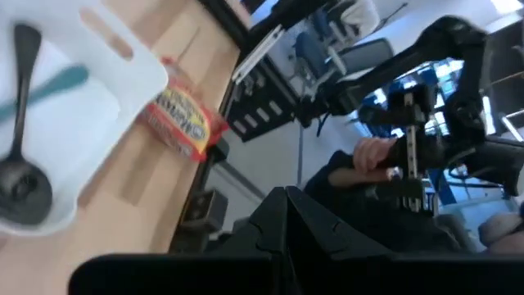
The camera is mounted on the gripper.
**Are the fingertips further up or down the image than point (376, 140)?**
down

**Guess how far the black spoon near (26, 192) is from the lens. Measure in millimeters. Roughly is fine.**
196 millimetres

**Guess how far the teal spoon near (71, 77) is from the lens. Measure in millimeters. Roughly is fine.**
277 millimetres

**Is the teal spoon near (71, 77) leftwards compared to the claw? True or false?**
true

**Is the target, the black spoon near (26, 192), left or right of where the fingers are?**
left

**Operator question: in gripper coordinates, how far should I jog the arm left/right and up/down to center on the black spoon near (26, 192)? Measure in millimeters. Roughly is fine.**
187 millimetres left, 41 millimetres down

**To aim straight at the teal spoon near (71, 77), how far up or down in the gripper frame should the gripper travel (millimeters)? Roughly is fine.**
33 millimetres up

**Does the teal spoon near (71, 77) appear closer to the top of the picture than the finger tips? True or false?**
true

